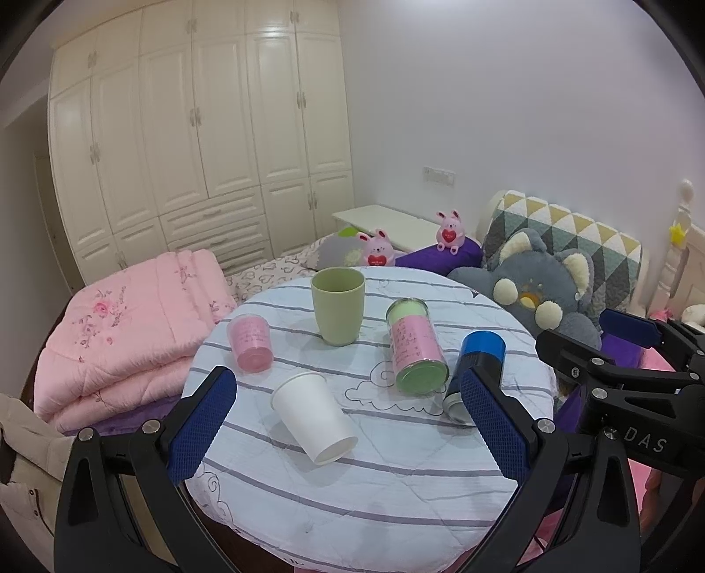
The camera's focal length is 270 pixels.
I need to know if point x=327, y=121 is closer than 4 feet to the camera. Write 1 for yes and 0 for no. 0
camera to point x=417, y=179 distance pls 5.2 feet
Checking: how far is point x=269, y=156 from my camera right now? 5.8 feet
i need the depth for point x=517, y=183 3.3 feet
